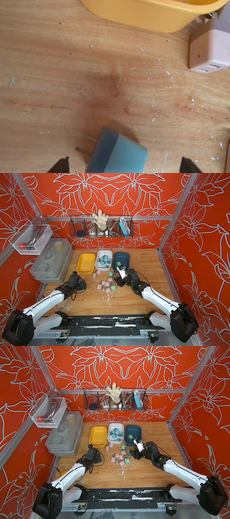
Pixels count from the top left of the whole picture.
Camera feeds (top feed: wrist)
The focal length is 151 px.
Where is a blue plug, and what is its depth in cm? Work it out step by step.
Pixel: (116, 164)
Opposite edges: (93, 152), (142, 171)
Size in pixels = sqrt((142 - 93)^2 + (171 - 152)^2) = 53 px
Real size: about 4.4 cm
Depth = focal length * real size / size in pixels = 151 * 4.4 / 53 = 12.5 cm
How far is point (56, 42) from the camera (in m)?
0.165
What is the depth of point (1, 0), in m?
0.163
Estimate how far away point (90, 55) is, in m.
0.169
